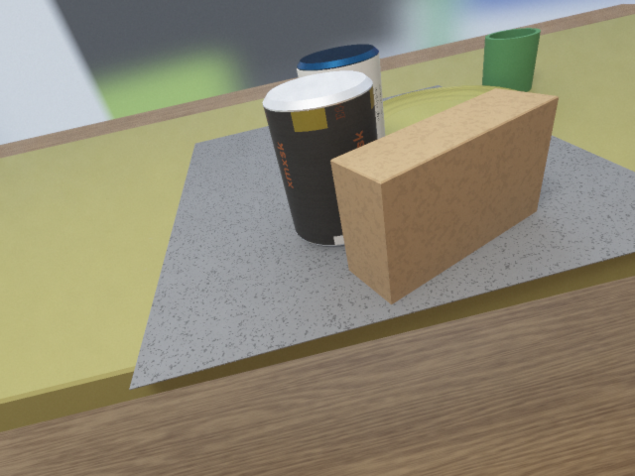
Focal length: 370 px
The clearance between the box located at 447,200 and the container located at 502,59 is 252mm.
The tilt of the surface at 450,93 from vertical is 65 deg.
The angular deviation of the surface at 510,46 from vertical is 1 deg.
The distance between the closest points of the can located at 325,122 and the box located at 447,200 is 18mm.
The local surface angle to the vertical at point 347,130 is 0 deg.
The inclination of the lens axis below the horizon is 35 deg.
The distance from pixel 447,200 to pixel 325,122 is 85mm.
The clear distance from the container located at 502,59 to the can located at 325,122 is 293mm.
